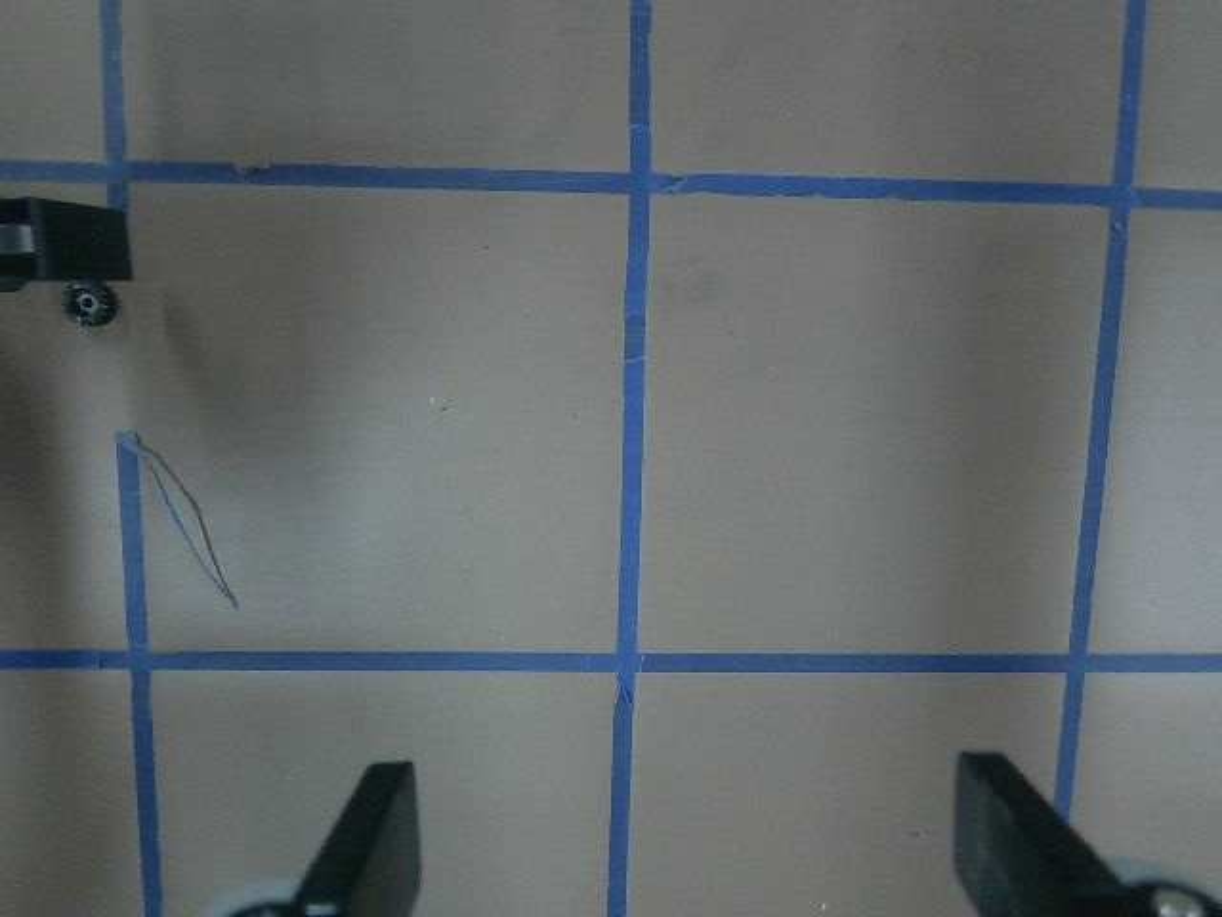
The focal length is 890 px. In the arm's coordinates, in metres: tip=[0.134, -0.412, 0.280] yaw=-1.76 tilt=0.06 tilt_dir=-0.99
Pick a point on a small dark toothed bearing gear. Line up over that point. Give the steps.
Small dark toothed bearing gear: pixel (90, 304)
Where the gripper would land: (617, 532)
Offset right in the picture: about -0.246 m
Offset up in the picture: about 0.119 m
Picture right, in the arm's axes = (cos(yaw), sin(yaw)) = (cos(-1.76), sin(-1.76)) = (-0.188, -0.982)
Picture up, in the arm's axes = (-sin(yaw), cos(yaw)) = (0.982, -0.188)
Move = offset right * picture right + offset up * picture up = -0.246 * (-0.188, -0.982) + 0.119 * (0.982, -0.188) = (0.163, 0.219) m
New position = tip + move = (0.134, -0.412) + (0.163, 0.219) = (0.297, -0.193) m
Distance to move = sqrt(0.163^2 + 0.219^2) = 0.273 m
Already lined up (within 0.02 m)? 0.273 >= 0.02, so no
